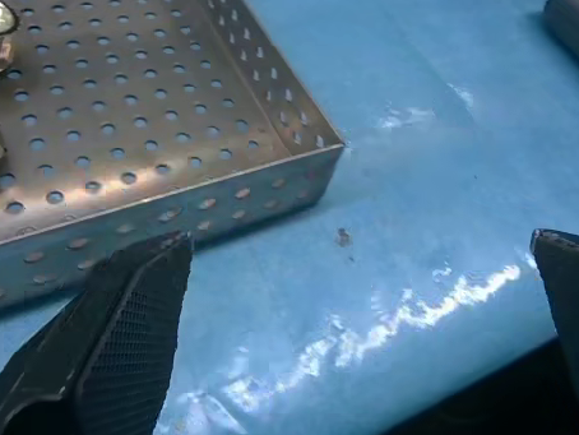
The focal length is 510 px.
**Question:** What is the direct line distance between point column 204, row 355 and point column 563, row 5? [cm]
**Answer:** about 30.7 cm

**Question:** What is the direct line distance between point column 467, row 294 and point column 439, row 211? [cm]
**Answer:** about 4.1 cm

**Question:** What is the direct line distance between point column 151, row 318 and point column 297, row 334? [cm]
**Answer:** about 12.0 cm

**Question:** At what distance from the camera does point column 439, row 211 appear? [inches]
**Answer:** about 9.3 in

